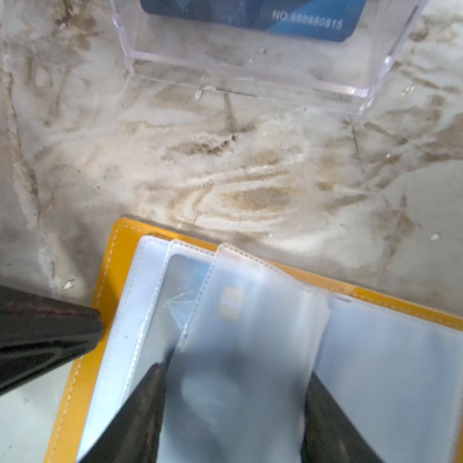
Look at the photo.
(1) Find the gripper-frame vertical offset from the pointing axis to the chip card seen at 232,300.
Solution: 0.9 inches up.
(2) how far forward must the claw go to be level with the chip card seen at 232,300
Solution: 0.5 inches forward.
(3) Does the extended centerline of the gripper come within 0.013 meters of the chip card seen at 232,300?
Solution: No.
